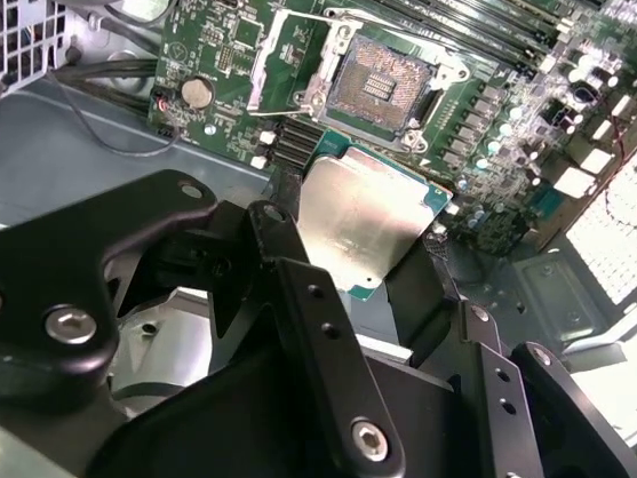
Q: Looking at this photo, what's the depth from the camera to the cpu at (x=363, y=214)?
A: 0.142 metres
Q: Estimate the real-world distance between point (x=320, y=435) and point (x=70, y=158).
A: 0.268 metres
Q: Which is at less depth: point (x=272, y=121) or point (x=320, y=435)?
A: point (x=320, y=435)
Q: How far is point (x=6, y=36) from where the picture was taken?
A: 0.241 metres
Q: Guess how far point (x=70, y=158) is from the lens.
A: 0.272 metres
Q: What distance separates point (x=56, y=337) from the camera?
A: 0.061 metres
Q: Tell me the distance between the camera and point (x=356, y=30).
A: 0.283 metres
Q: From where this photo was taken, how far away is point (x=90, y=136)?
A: 0.299 metres
